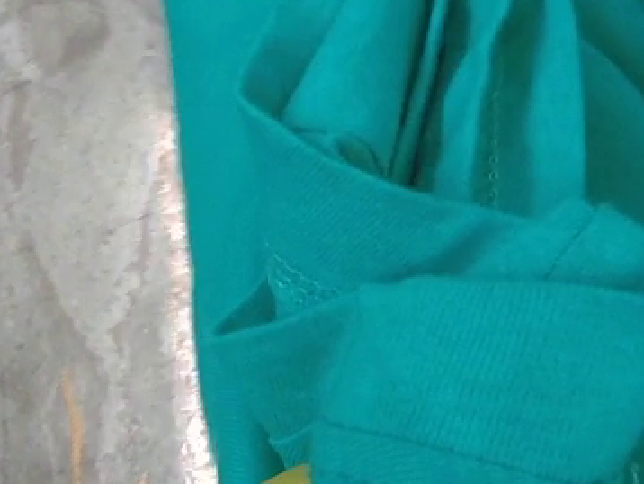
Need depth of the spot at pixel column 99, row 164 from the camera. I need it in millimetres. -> About 220 millimetres.
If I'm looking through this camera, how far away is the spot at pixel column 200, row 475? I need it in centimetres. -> That's 19.2 centimetres.
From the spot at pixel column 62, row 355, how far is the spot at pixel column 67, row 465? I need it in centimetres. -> Around 3.1 centimetres.
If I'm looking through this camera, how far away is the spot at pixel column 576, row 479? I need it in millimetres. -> 60 millimetres from the camera.
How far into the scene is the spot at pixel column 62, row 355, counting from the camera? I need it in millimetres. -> Around 210 millimetres.
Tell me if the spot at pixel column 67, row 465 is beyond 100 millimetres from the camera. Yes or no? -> Yes
